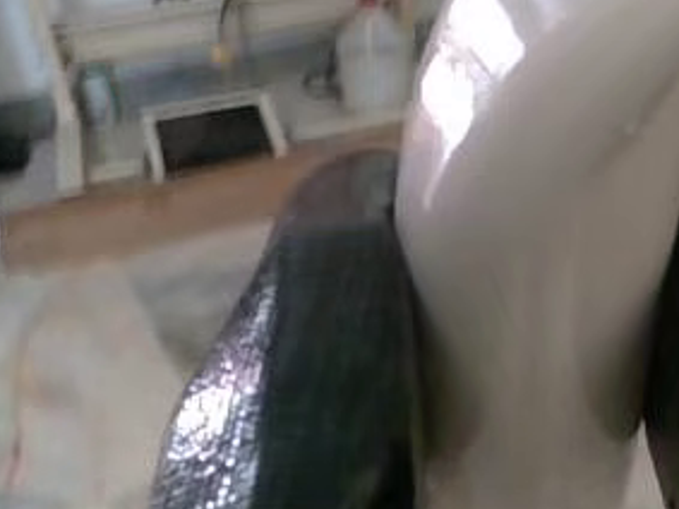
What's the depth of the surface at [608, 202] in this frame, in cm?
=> 6.4
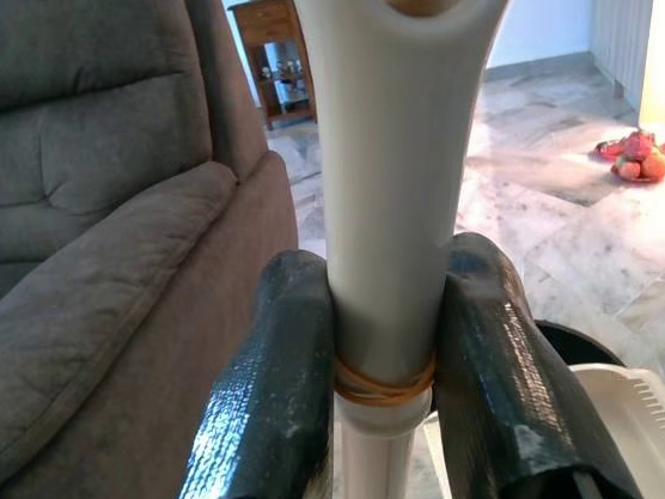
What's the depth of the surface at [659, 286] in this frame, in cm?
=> 106.5
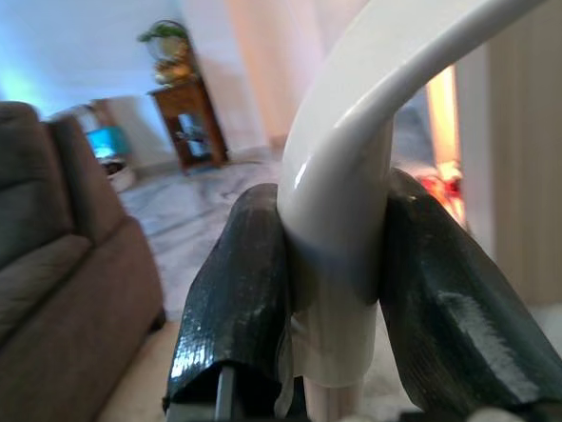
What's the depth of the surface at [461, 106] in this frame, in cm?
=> 103.5
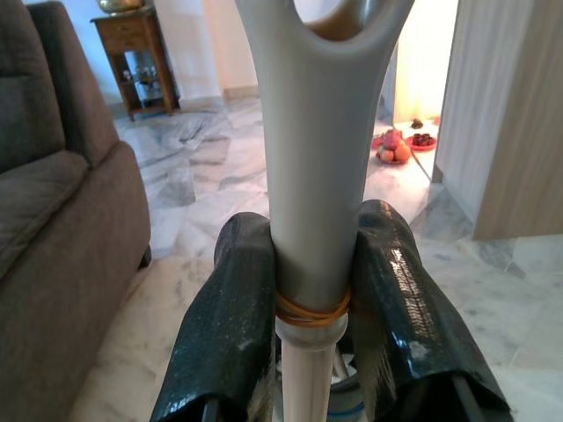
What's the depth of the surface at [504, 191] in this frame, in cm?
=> 102.7
